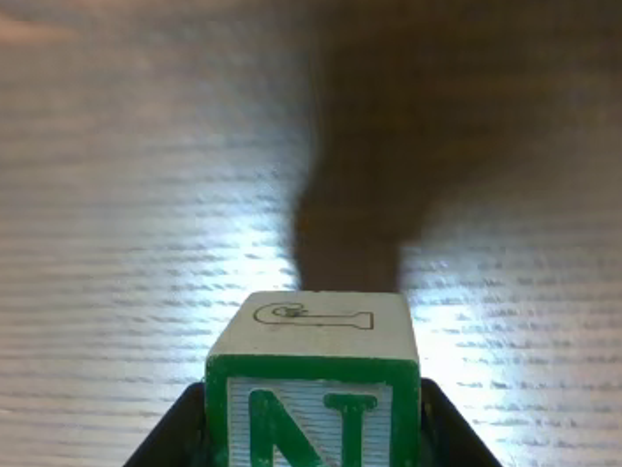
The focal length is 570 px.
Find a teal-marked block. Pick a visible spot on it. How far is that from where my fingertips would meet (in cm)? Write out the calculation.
Where the fingertips would meet: pixel (301, 433), depth: about 9.5 cm
Teal-marked block: pixel (314, 381), depth: about 7.6 cm
Ahead = object depth - fingertip depth = 7.6 - 9.5 = -1.9 cm
Right of the fingertips: about 0.2 cm
Down from the fingertips: about -1.4 cm
Total distance = sqrt(ahead^2 + right^2 + down^2) = sqrt((-1.9)^2 + 0.2^2 + (-1.4)^2) = 2.4 cm
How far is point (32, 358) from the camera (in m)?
0.147
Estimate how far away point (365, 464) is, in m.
0.077
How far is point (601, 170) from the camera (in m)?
0.108
